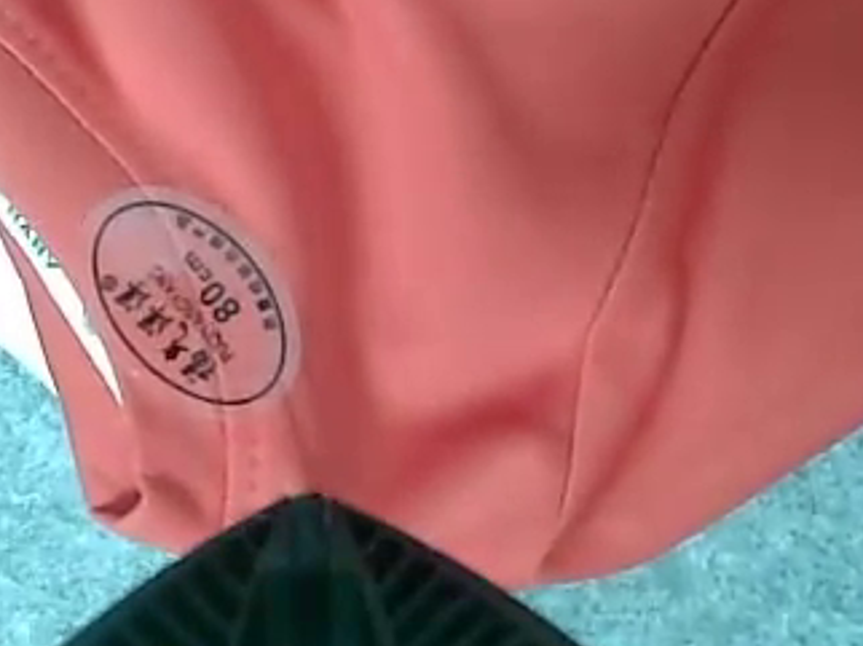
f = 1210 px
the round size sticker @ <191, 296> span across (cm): 2.2
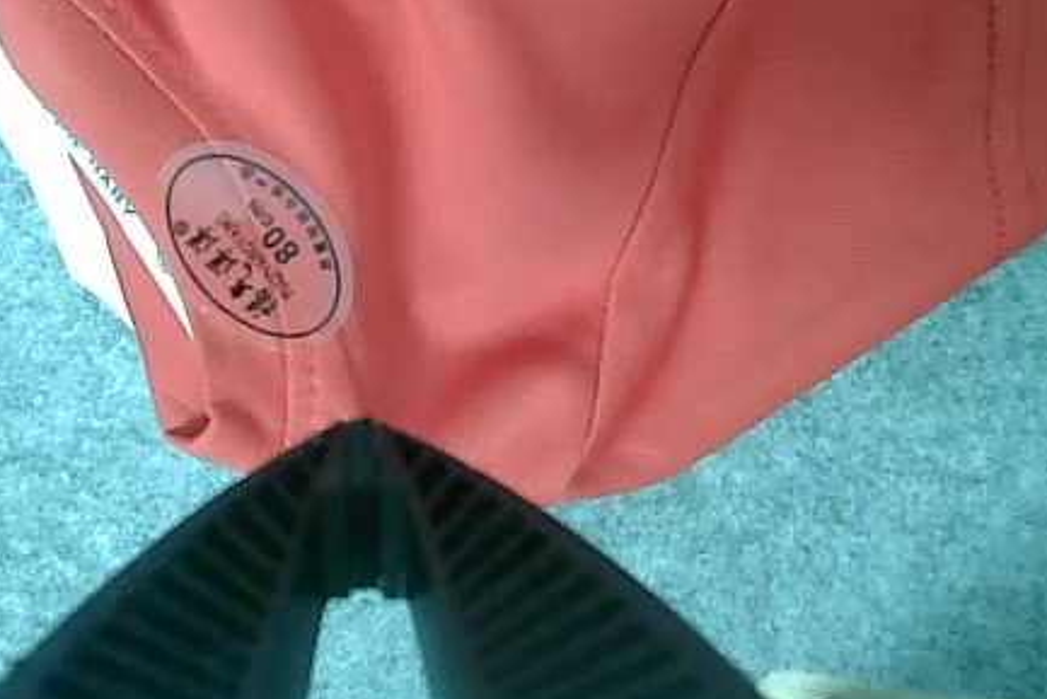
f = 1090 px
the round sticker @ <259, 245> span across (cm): 2.3
